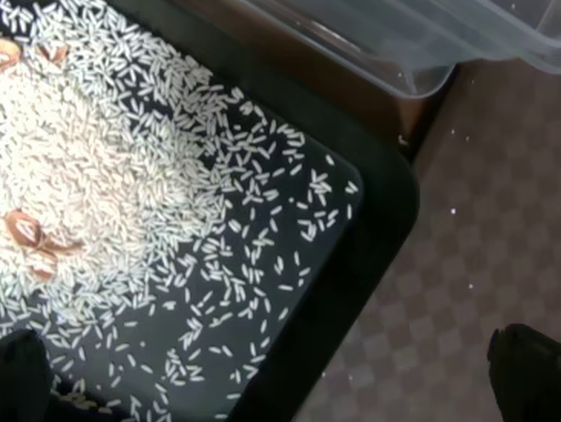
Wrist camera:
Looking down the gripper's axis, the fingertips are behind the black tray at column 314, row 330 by 10.9 centimeters.
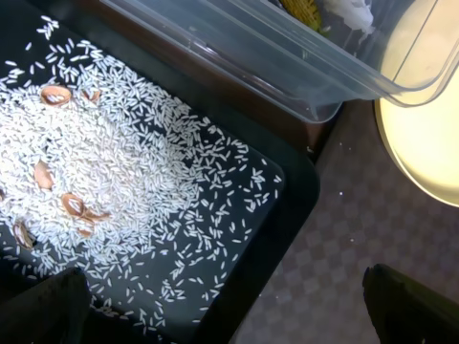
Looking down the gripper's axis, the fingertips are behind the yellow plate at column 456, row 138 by 18.0 centimeters.
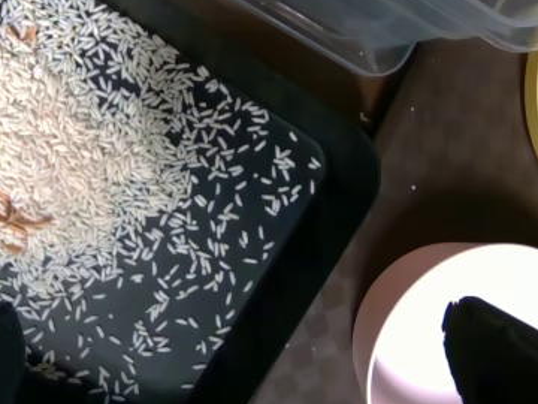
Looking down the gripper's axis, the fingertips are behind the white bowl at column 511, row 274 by 11.7 centimeters.
